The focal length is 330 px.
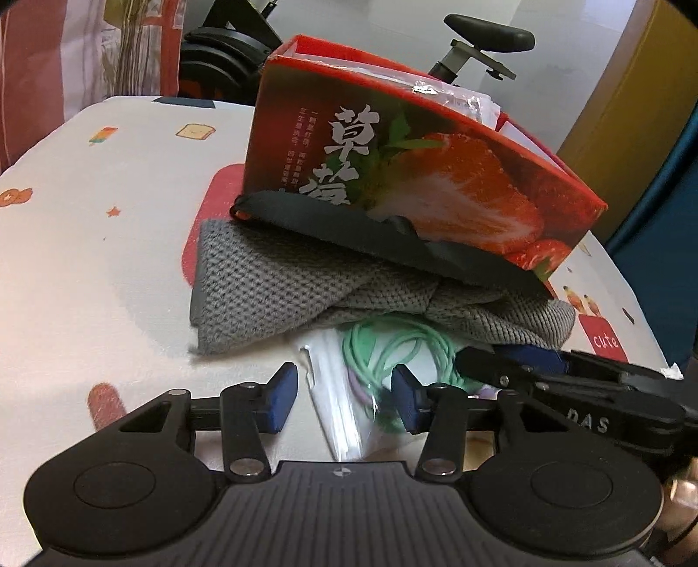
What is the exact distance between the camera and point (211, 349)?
0.15 meters

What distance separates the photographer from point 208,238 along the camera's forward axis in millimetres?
139

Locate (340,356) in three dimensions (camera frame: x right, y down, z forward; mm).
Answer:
(-2, 35, 178)

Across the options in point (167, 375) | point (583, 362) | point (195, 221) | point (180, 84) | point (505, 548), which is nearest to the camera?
point (505, 548)

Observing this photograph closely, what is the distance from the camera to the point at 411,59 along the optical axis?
86.8cm

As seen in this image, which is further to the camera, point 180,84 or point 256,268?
point 180,84

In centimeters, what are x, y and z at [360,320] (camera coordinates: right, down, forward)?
(1.0, 1.6, 19.5)

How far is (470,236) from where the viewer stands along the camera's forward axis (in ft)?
0.81

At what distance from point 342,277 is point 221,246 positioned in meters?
0.06

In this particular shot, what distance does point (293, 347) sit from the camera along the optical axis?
0.18m

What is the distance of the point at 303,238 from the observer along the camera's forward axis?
153mm

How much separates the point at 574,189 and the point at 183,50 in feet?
2.82

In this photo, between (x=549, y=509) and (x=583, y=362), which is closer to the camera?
(x=549, y=509)

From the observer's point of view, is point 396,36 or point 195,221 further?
point 396,36

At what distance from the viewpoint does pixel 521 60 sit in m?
0.70

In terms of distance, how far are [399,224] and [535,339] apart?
129mm

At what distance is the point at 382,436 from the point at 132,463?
132 millimetres

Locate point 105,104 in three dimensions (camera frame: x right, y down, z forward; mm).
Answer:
(-342, -270, 311)

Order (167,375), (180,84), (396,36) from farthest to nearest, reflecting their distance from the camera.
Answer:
(396,36)
(180,84)
(167,375)

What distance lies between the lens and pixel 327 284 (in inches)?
6.06

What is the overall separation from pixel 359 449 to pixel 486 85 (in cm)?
119.4

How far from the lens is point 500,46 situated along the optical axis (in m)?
0.56

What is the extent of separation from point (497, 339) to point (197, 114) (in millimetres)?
421
